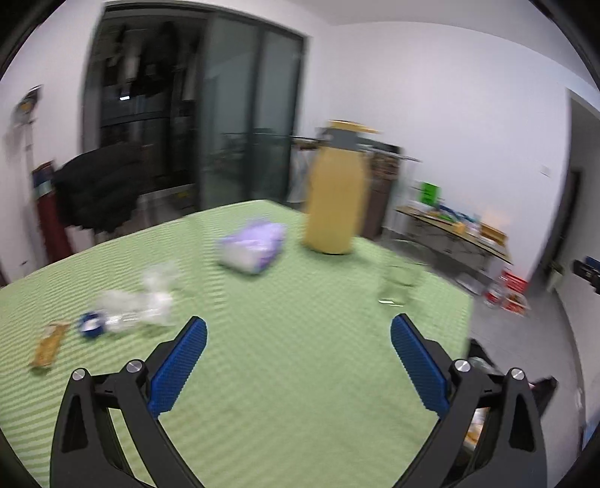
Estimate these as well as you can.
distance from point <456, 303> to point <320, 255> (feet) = 1.1
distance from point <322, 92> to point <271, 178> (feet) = 4.3
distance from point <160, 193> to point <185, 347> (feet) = 11.7
